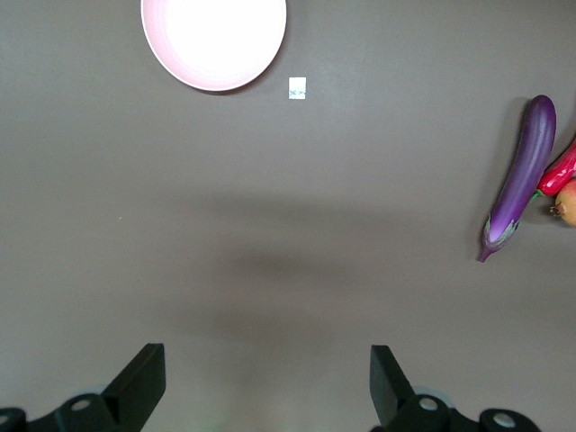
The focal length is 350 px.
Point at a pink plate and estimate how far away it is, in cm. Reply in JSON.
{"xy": [214, 44], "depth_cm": 49.5}
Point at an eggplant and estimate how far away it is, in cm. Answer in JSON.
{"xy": [538, 125], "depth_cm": 47.5}
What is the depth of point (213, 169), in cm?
54.4
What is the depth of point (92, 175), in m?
0.555
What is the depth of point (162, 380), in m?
0.150
